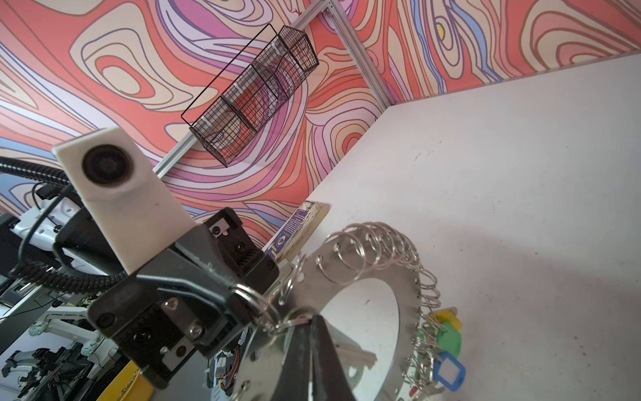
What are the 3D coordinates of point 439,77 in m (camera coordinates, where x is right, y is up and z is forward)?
(0.353, 0.310, 0.607)

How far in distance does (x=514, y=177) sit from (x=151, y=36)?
81.9cm

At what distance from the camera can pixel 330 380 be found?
2.42 inches

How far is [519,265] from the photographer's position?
9.69 inches

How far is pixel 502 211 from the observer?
29.7 cm

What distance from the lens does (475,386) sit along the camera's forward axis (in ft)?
0.69

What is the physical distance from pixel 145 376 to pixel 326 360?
0.450 feet

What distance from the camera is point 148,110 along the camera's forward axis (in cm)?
59.9

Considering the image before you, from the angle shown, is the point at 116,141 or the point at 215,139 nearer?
the point at 116,141

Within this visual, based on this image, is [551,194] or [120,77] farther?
[120,77]

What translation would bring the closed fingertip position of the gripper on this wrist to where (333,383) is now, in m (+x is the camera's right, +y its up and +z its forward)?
(0.006, 0.004, -0.034)

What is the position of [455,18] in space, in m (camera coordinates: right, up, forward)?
(0.315, 0.366, 0.483)

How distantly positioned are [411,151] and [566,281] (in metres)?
0.36

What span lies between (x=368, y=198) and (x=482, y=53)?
1.260 ft

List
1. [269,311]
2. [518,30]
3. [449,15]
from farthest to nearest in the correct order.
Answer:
[449,15] > [518,30] > [269,311]

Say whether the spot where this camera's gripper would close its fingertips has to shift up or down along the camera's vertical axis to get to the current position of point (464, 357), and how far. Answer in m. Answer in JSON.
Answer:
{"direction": "down", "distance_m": 0.098}

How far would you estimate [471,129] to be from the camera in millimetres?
443

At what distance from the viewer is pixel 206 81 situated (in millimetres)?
627

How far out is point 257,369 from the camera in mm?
98

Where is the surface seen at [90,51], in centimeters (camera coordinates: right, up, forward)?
(-52.4, 33.2, 53.7)

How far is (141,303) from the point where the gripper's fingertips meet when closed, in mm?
109

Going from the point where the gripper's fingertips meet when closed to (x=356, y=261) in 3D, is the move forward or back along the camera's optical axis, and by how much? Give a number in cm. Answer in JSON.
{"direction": "forward", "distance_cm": 2.1}

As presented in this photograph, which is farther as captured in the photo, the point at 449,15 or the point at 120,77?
the point at 120,77

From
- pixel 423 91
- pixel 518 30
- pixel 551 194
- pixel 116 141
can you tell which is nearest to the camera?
pixel 116 141

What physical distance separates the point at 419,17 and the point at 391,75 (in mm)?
199

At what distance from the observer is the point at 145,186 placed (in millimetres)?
148

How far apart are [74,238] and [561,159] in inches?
21.35
